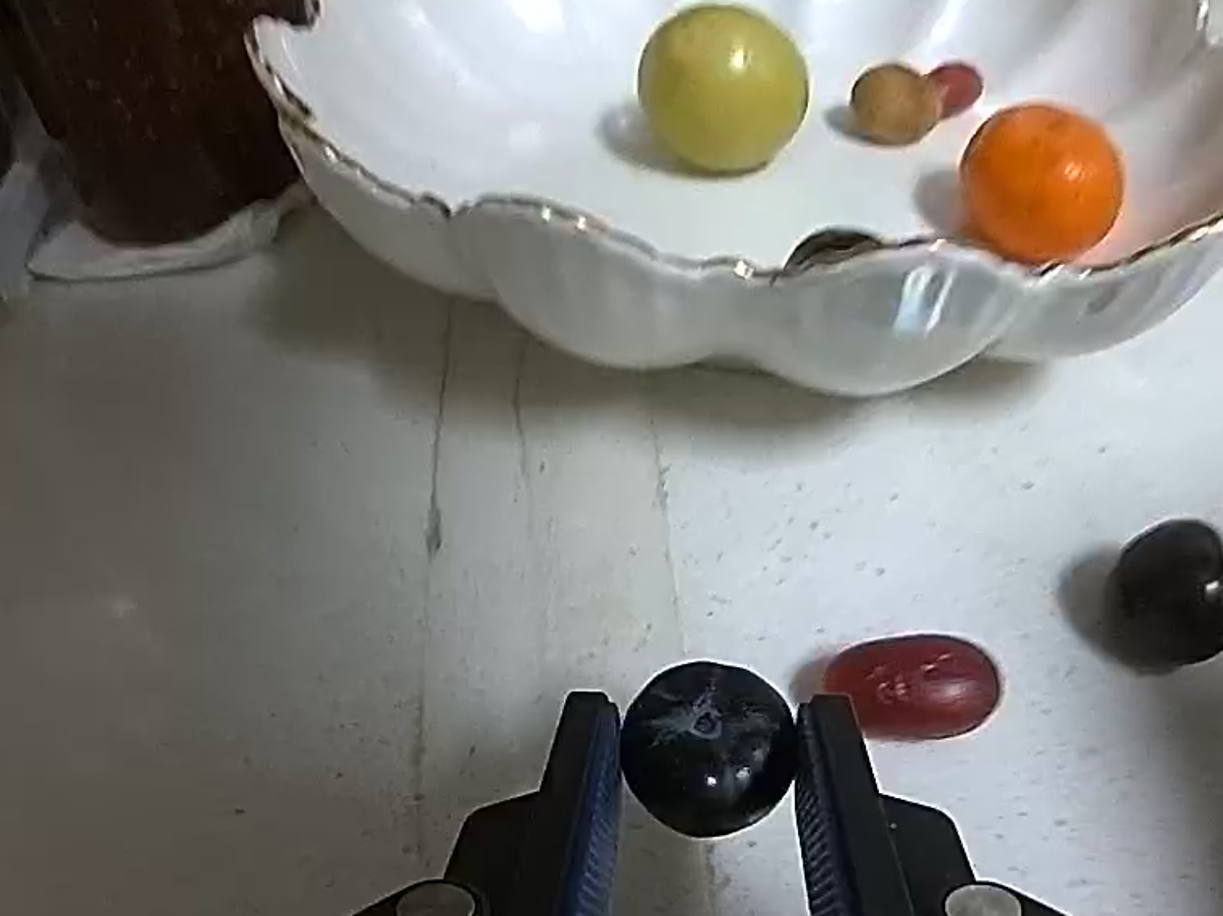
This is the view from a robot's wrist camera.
Can you tell whether the green fruit at (x=721, y=86) is farther from the camera or closer to it than the scalloped white bowl at (x=554, y=275)?
Answer:
farther
Quick one: is the green fruit at (x=721, y=86) closer to the lens than the dark plum, or farther?
Answer:
farther
what's the camera-frame offset from the orange at (x=1041, y=178) to the green fruit at (x=721, y=86) (left/right, up/down, forward/back)?
Answer:
81 millimeters left, 29 millimeters up, 19 millimeters forward
